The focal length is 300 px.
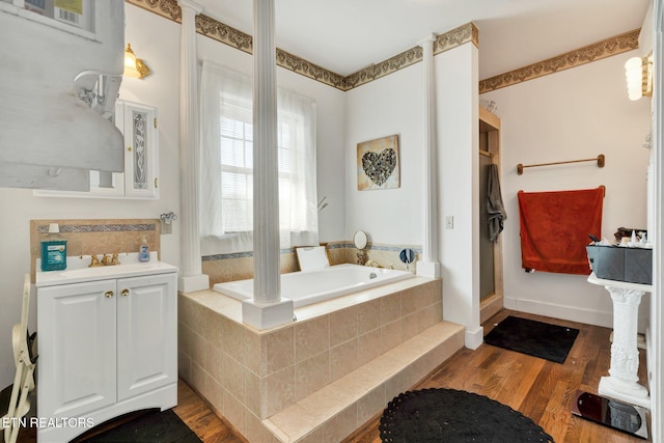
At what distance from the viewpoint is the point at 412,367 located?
2045 millimetres

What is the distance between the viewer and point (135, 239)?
2.12m

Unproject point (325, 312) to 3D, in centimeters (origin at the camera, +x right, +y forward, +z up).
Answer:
(-4, 180, -54)

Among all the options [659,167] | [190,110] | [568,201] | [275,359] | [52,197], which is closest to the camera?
[659,167]

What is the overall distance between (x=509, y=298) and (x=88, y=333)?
3.91 m

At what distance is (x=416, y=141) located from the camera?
3053 millimetres

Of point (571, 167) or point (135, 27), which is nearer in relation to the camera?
point (135, 27)

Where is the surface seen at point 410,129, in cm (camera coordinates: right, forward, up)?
(80, 310, 95)

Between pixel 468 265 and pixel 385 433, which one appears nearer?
pixel 385 433

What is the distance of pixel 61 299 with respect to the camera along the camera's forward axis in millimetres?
1503

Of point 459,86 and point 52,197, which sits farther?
point 459,86

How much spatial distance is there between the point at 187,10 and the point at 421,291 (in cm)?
288

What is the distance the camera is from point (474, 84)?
2.65m

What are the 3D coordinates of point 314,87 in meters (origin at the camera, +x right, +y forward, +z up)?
(-0.19, 3.34, 1.48)

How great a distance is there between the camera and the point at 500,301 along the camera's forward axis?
3547 mm

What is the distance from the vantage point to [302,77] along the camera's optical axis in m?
3.21

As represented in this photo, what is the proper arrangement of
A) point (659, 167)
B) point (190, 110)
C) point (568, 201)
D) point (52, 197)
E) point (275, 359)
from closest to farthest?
point (659, 167) → point (275, 359) → point (52, 197) → point (190, 110) → point (568, 201)

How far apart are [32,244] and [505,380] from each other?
3116 mm

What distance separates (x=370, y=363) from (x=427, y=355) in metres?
0.47

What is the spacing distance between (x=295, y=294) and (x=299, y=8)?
7.82 ft

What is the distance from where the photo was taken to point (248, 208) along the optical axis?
2.69 m

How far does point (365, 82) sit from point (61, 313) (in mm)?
3335

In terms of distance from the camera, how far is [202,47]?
247 centimetres
